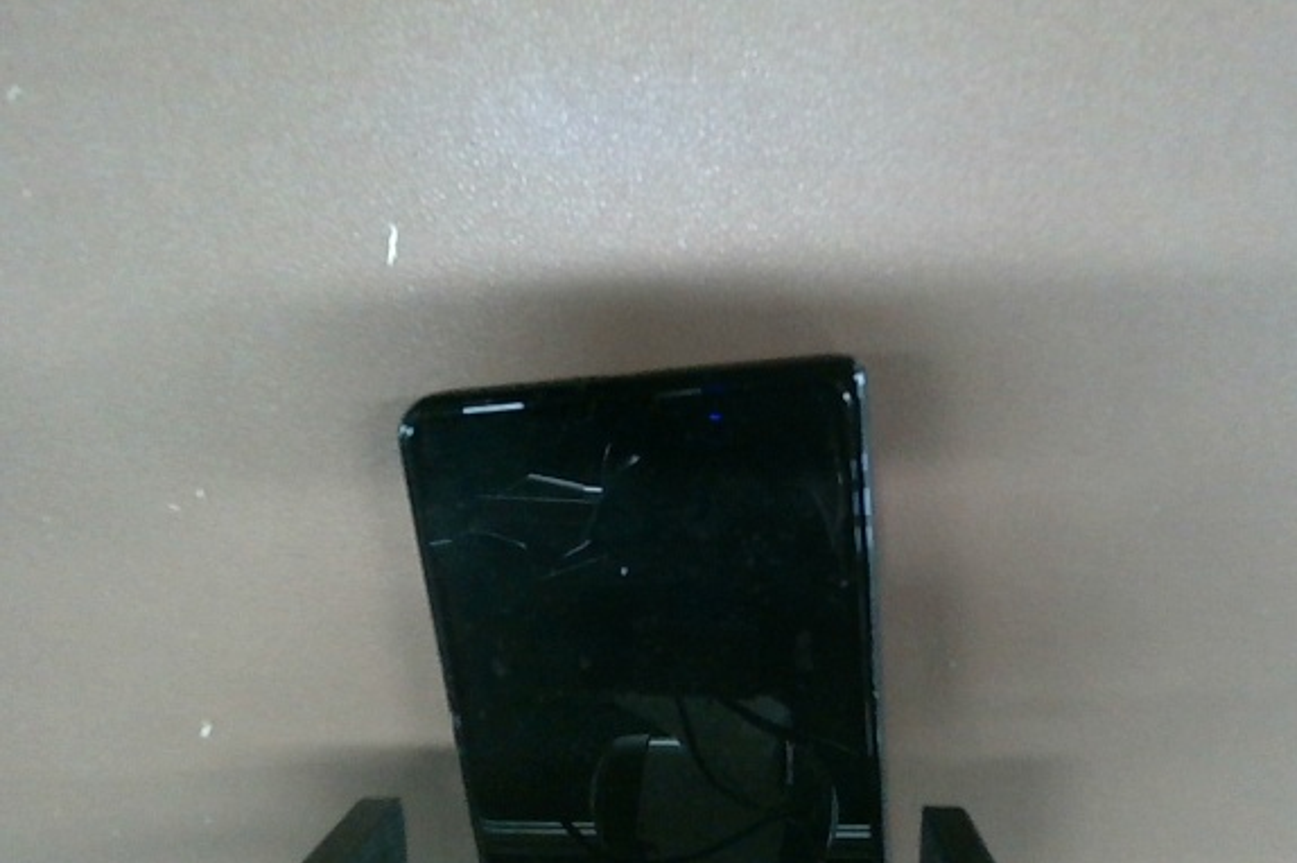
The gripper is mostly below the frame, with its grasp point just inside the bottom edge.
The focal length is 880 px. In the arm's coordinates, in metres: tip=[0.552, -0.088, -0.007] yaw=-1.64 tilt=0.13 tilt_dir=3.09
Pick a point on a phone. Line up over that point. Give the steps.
Phone: pixel (645, 642)
Going straight down, the gripper lands at: (671, 825)
Offset right in the image: about -0.002 m
Offset up in the image: about 0.045 m
Image right, in the arm's axes = (cos(yaw), sin(yaw)) = (cos(-1.64), sin(-1.64)) = (-0.069, -0.998)
Image up, in the arm's axes = (-sin(yaw), cos(yaw)) = (0.998, -0.069)
Move = offset right * image right + offset up * image up = -0.002 * (-0.069, -0.998) + 0.045 * (0.998, -0.069) = (0.045, -0.001) m
Goal = tip + move = (0.552, -0.088) + (0.045, -0.001) = (0.597, -0.089) m
Distance to move = sqrt(0.045^2 + (-0.001)^2) = 0.045 m
Lined up to begin with (within 0.02 m)? 0.045 >= 0.02, so no
